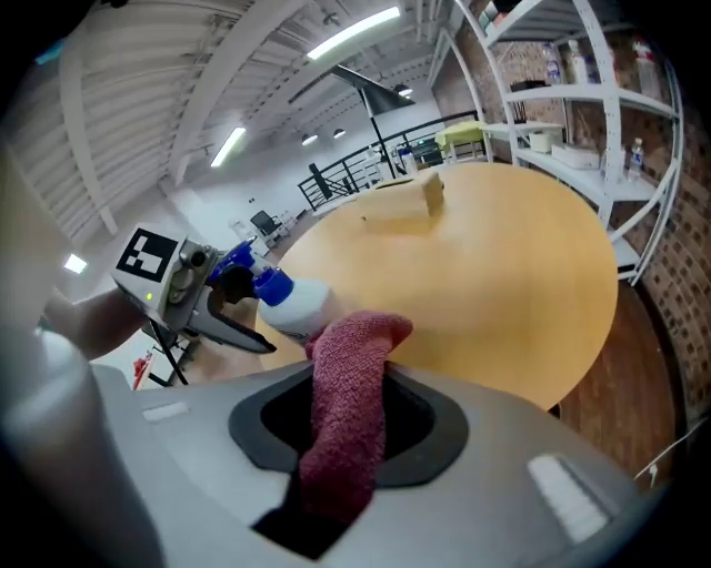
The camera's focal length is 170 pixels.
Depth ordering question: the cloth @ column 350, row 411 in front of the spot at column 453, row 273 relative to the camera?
yes
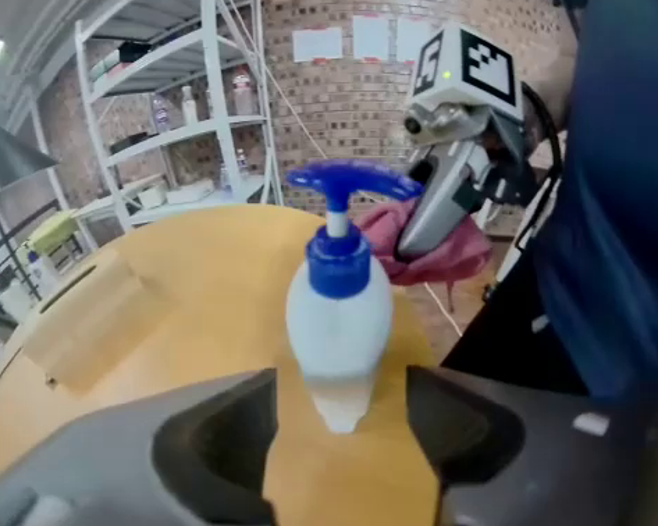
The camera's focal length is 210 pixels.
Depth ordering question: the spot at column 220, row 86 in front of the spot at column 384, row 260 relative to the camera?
no
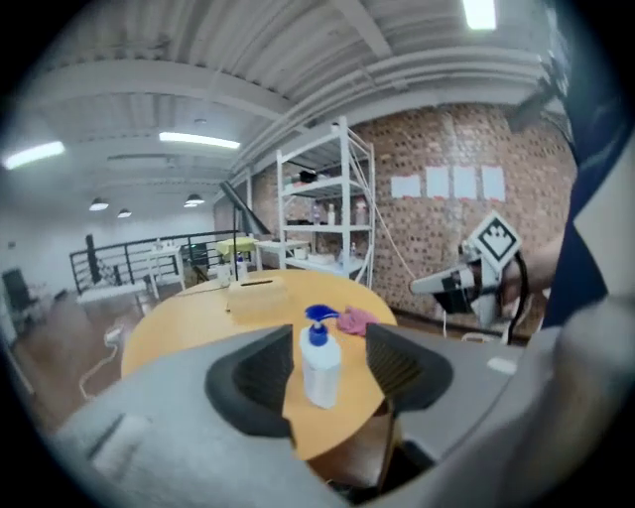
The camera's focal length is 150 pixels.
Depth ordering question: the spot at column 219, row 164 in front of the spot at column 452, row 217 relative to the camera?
no
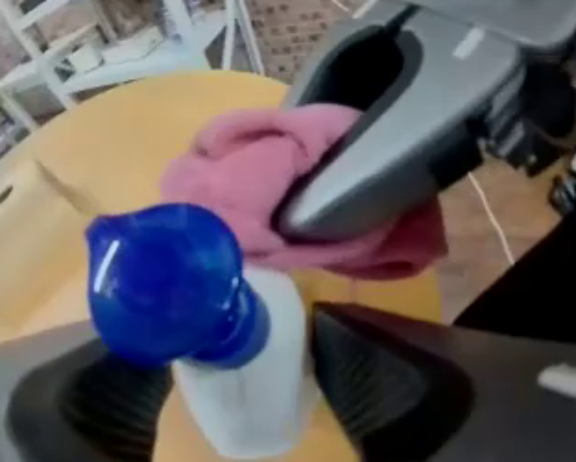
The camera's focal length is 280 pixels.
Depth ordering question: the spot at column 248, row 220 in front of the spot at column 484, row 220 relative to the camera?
yes
